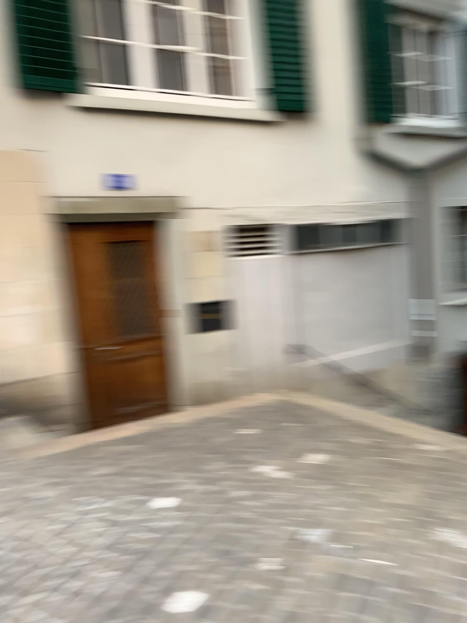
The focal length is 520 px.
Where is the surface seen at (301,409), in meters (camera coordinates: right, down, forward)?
(0.59, 0.89, 4.46)

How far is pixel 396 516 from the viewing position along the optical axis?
2.46 m

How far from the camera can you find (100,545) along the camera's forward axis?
7.78 ft

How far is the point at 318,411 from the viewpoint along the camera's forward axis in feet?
14.2

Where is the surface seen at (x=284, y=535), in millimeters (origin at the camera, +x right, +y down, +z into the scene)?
(235, 1041, 2348)

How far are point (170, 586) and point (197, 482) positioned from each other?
92 centimetres

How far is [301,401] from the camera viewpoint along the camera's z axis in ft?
15.6

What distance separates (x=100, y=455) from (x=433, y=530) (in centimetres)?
215

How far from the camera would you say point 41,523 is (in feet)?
8.53

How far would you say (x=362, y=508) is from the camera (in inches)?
100

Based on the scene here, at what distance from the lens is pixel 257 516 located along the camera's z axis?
254 cm

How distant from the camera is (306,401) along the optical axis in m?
4.73

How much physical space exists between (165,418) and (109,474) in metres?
1.22

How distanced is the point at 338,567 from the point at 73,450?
221 centimetres

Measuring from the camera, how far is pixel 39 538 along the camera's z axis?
2.47m

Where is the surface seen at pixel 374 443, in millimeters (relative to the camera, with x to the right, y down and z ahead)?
(949, 922, 3471)
